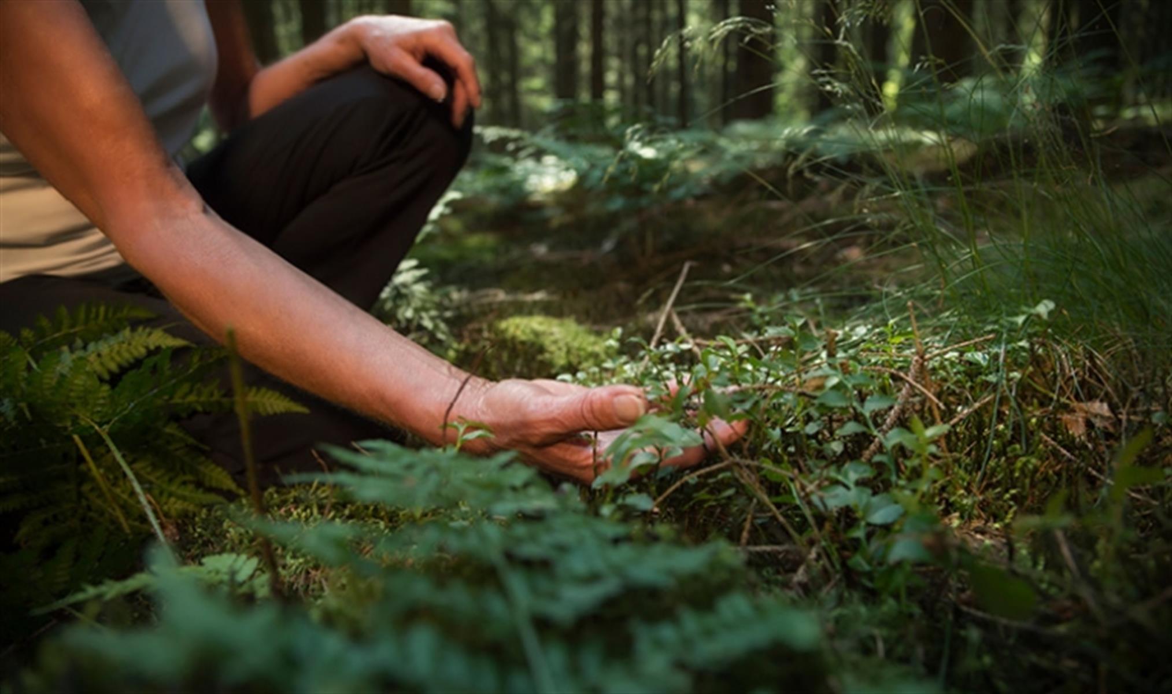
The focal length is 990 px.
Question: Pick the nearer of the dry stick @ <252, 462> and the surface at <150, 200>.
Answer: The dry stick @ <252, 462> is closer to the camera.

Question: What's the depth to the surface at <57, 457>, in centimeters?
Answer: I'd say 85.8cm.

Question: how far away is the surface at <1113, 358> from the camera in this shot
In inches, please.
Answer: Looks like 32.1in.

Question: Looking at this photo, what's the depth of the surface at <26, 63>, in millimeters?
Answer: It's roughly 795mm from the lens.

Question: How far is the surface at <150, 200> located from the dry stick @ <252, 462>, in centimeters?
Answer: About 35.8cm.

